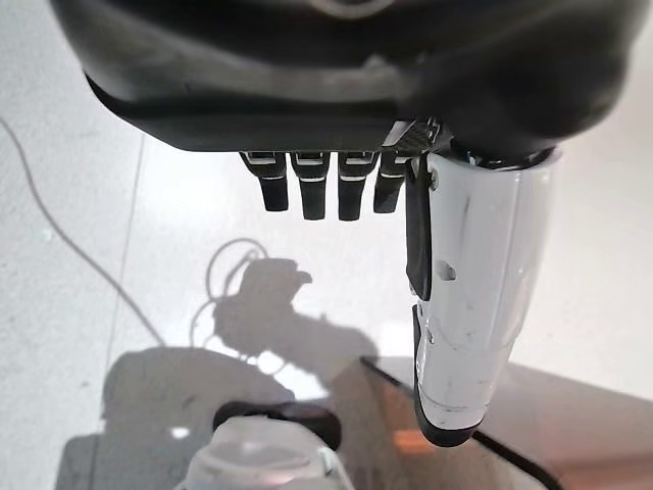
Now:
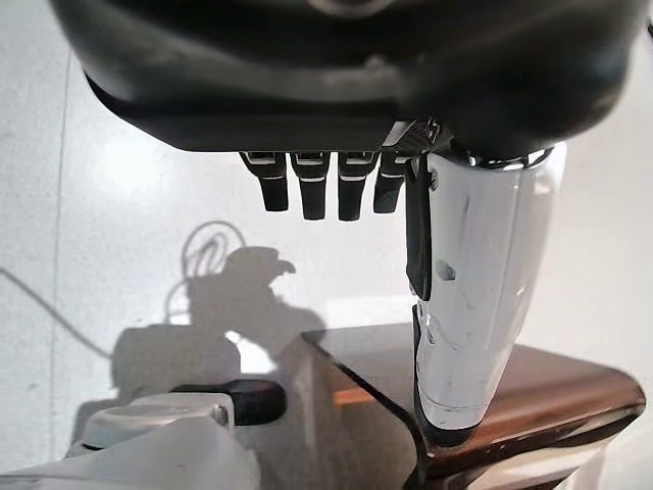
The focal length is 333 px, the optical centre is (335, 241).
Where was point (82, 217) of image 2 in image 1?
[153, 216]
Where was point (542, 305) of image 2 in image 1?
[631, 355]
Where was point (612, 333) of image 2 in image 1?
out of view
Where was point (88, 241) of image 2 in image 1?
[156, 240]
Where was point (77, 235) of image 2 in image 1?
[146, 233]
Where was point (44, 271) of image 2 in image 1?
[112, 266]
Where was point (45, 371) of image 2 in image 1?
[99, 369]
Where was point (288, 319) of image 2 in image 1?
[347, 340]
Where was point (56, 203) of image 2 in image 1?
[131, 201]
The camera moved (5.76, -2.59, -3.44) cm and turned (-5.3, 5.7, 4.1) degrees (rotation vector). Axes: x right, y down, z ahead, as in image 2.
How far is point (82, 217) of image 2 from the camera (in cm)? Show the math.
In image 1: (153, 216)
Lens distortion: small
With the camera's turn undone = (153, 216) rotated by (5.3, -5.7, -4.1) degrees = (103, 197)
Disparity in x = 103 - 82 = 21 px
Pixels from centre = 103 - 335 = -232 px
Depth = (focal length * move right - pixels from centre * move ahead) / disparity = (333 * 5.76 - (-232) * (-3.44)) / 21 = (1918.08 - 798.08) / 21 = 1120 / 21 = 53.3 cm
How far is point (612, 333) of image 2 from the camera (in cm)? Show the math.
In image 1: out of view, so can't triangulate
Depth by eye ~ 81.9 cm
